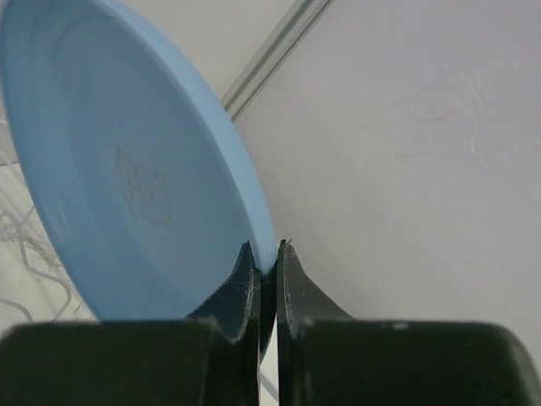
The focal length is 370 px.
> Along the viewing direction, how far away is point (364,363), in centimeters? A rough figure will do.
3 cm.
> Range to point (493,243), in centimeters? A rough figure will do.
46 cm.
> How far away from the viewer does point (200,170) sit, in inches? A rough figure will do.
6 in.
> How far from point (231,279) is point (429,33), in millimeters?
435 mm.
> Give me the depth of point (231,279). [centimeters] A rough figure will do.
10 cm.
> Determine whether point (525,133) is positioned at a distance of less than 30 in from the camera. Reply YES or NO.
YES.
